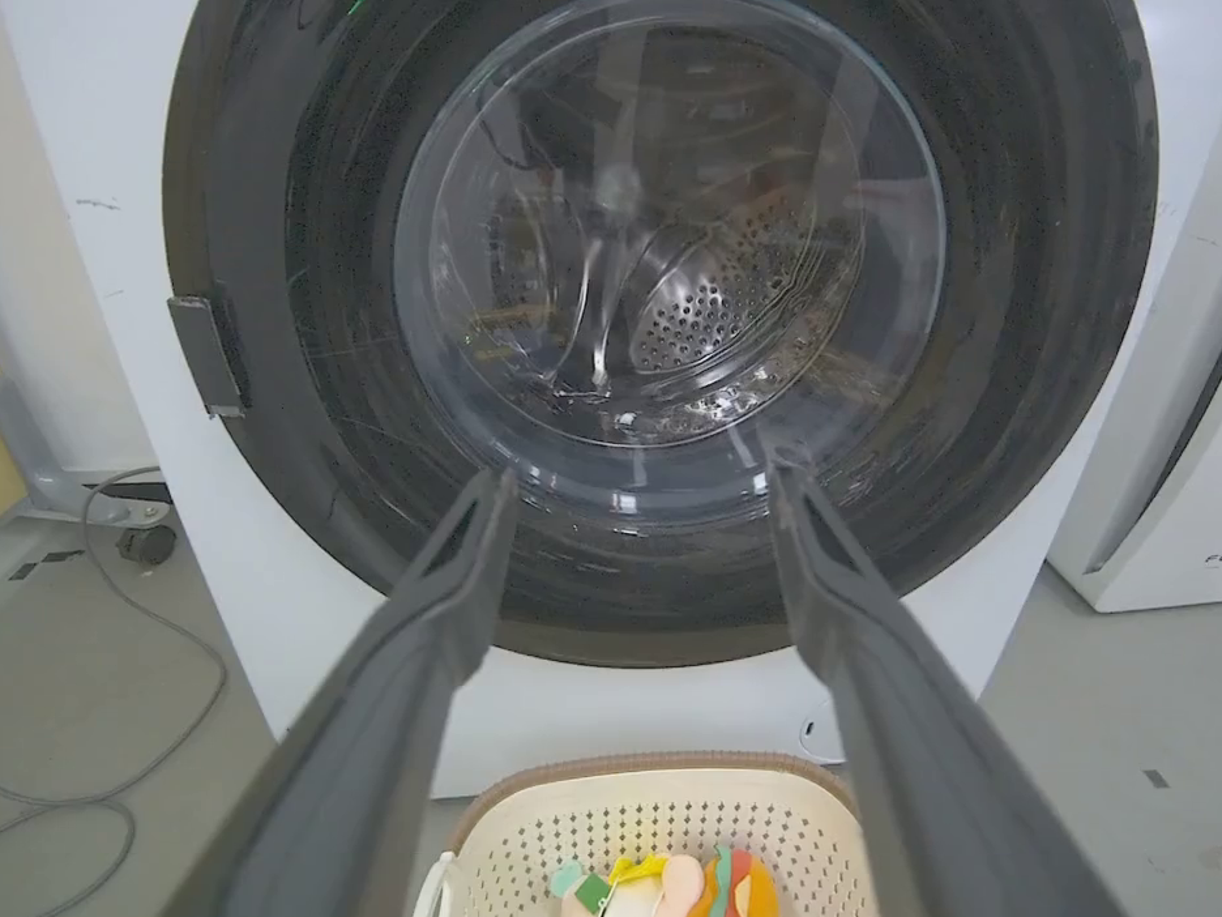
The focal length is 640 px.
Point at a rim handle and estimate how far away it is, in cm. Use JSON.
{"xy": [204, 354], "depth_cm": 30.4}
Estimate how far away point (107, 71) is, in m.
0.273
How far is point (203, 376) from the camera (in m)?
0.309
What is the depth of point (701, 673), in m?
0.512
